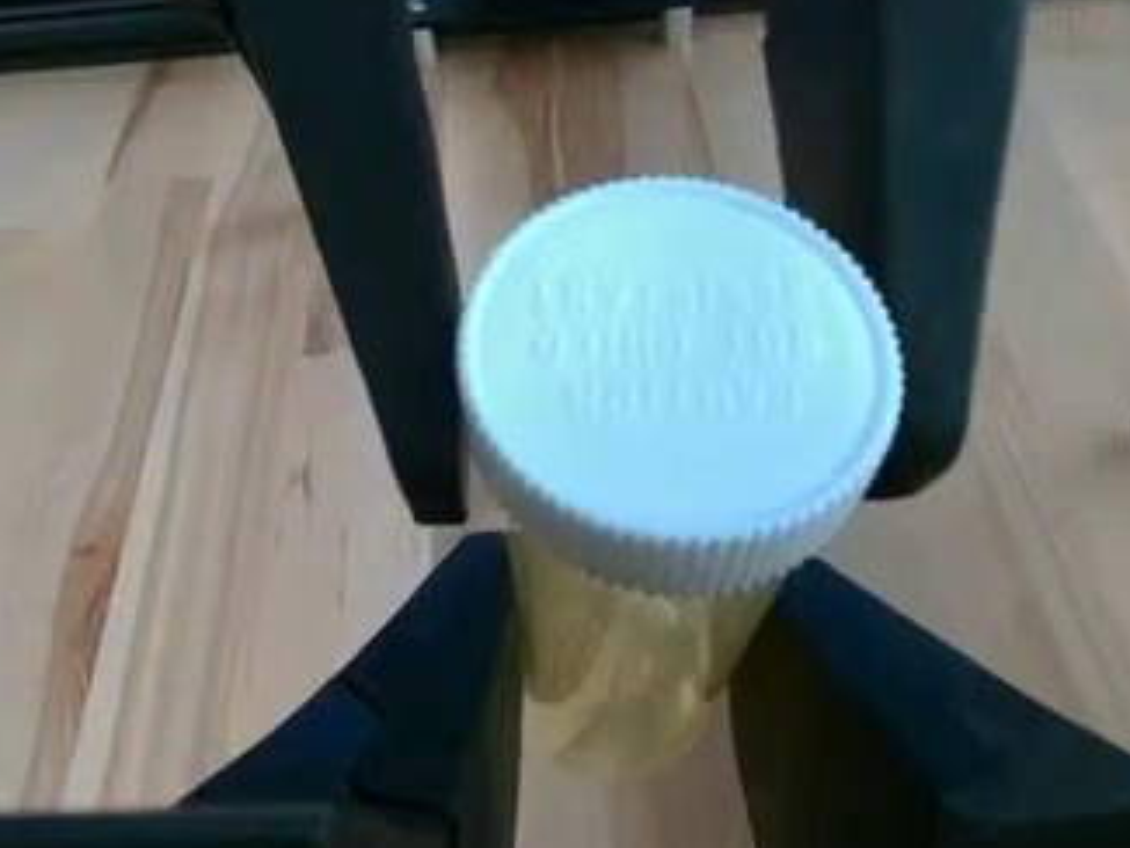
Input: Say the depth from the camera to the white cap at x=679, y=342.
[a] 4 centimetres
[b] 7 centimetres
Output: b
